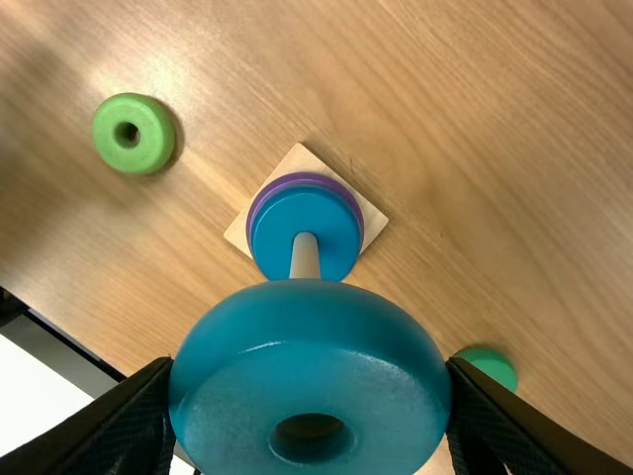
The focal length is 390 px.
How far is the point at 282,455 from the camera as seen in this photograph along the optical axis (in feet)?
0.273

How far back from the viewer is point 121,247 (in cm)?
29.1

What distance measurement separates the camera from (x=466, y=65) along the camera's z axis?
256mm

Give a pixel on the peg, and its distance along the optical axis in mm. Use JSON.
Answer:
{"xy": [305, 257], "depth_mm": 183}

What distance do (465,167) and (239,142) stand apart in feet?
0.531

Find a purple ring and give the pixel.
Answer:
[306,179]

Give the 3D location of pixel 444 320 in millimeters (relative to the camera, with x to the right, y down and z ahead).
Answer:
(108, 65, 308)

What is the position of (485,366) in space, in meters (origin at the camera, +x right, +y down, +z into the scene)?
(0.136, 0.099, 0.296)

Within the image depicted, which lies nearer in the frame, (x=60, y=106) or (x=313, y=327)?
(x=313, y=327)

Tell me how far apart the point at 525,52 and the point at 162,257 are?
0.295 metres

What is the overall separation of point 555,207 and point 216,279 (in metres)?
0.262

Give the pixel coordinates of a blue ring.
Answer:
[282,230]

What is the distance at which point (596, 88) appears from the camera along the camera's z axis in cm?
26.0

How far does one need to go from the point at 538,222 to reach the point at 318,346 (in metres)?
0.278

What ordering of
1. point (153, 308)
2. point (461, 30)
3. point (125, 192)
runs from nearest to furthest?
1. point (461, 30)
2. point (125, 192)
3. point (153, 308)

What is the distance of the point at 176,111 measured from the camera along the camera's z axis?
0.264 meters

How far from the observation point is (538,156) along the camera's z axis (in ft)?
0.895

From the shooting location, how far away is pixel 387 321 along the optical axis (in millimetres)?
76

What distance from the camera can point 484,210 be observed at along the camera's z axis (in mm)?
284

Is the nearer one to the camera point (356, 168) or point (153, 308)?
point (356, 168)
